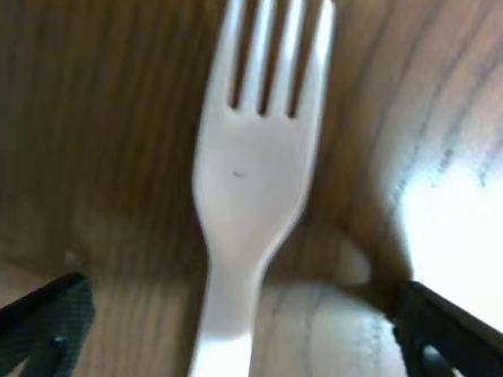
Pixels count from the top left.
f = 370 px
how much to nudge the hand left or right for the white fork
right 0.4 centimetres
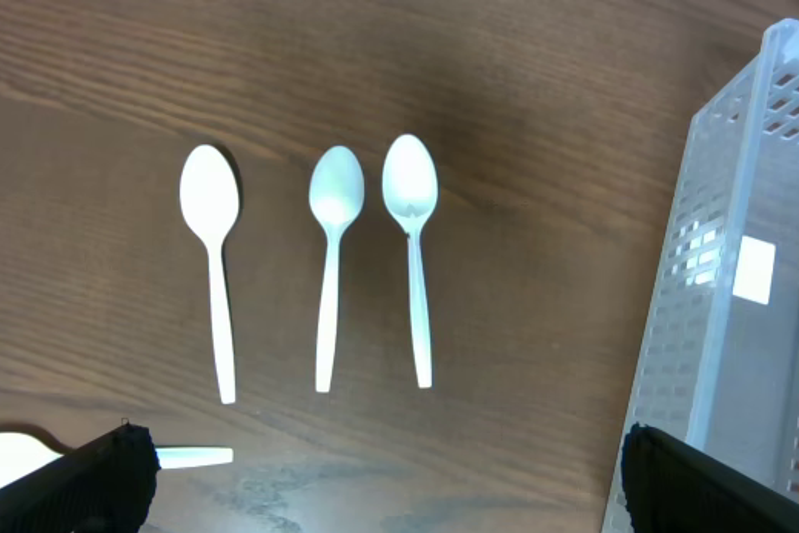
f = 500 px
how much to nudge the hand left or right for the white basket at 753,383
right 25.0 centimetres
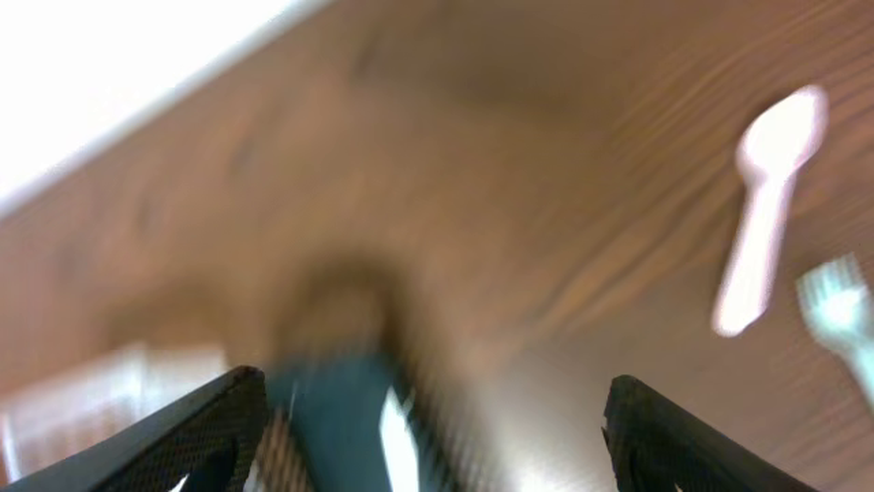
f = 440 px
how much to nudge the hand left or right for the fork
right 27.1 centimetres
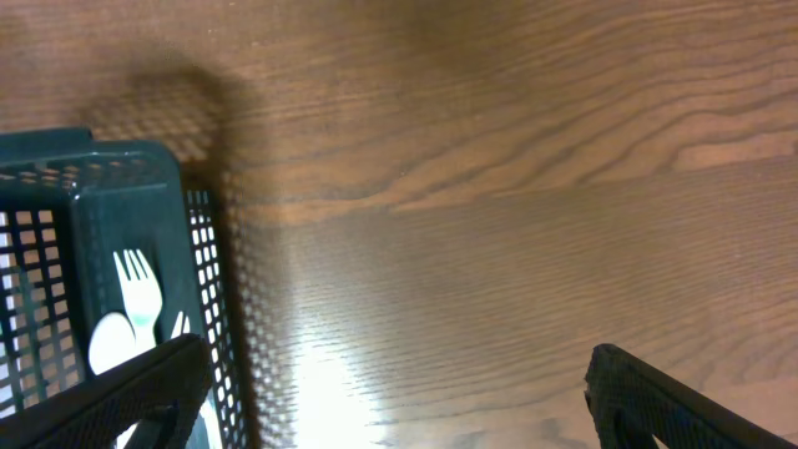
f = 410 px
how much to nudge the hand left or right for the fork at 142,298
left 18.0 centimetres
